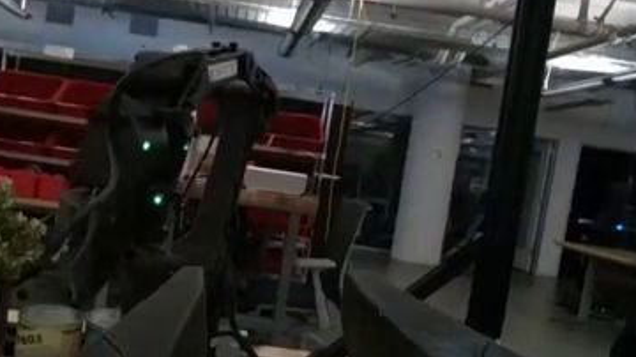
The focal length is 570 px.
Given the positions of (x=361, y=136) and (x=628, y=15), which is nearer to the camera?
(x=628, y=15)

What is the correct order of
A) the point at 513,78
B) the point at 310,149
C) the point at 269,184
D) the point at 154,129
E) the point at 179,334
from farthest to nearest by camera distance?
the point at 310,149 > the point at 269,184 > the point at 513,78 > the point at 154,129 > the point at 179,334

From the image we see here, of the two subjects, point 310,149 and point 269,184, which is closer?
point 269,184

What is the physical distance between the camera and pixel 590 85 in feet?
15.970

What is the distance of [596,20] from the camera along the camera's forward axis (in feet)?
13.770

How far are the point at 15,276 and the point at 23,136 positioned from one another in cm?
318.4

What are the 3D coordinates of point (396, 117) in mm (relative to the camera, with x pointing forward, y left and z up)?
(4940, -631, 504)

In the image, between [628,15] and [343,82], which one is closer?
[628,15]

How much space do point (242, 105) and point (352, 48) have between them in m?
4.165

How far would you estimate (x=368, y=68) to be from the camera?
4932 millimetres

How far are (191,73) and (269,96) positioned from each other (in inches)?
9.26

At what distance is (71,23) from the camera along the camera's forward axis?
4.507 meters

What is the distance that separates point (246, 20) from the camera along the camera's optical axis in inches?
186.08

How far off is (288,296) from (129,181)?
98.65 inches

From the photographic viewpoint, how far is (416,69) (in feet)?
16.447

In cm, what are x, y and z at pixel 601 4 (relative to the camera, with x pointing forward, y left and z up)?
(416.7, -186.6, 115.8)

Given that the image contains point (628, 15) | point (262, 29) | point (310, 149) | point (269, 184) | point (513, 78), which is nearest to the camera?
point (513, 78)

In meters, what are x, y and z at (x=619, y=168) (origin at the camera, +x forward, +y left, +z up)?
(4.875, -2.335, 0.069)

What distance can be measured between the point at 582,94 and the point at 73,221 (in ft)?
16.409

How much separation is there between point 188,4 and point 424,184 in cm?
244.9

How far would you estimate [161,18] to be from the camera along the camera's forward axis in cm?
470.4

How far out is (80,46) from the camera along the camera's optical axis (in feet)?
14.718

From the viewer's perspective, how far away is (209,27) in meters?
4.759
